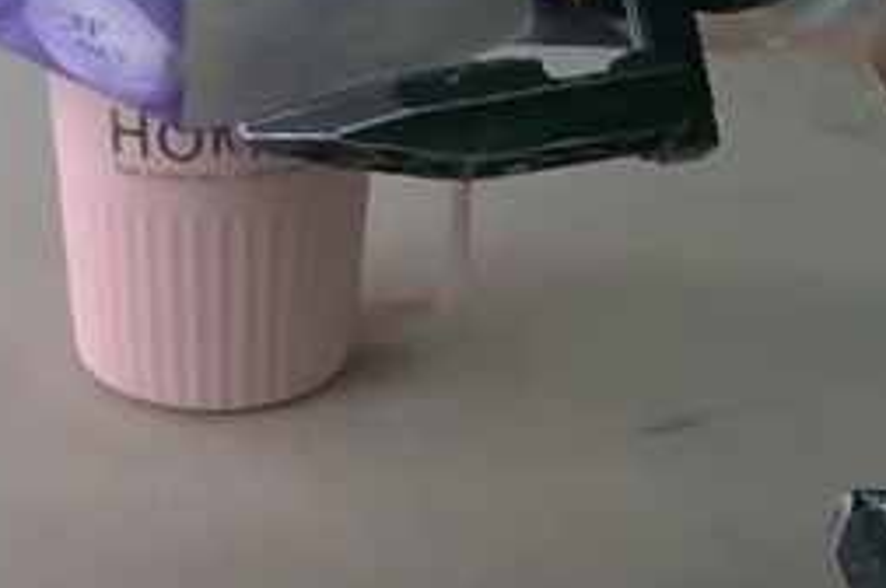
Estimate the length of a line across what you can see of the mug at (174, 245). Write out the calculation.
True size ~ 7.7 cm
Edge pixels: (64, 245), (362, 245)
Size in the image = 362 - 64 = 298 px
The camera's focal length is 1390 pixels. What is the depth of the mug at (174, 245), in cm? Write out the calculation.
Distance from the camera = focal length * true size / size in the image = 1390 * 7.7 / 298 = 35.9 cm
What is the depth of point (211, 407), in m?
0.365
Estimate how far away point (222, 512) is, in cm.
33.0
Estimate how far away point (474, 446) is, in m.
0.354
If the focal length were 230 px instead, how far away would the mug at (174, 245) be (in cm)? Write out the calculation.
Distance from the camera = focal length * true size / size in the image = 230 * 7.7 / 298 = 5.9 cm
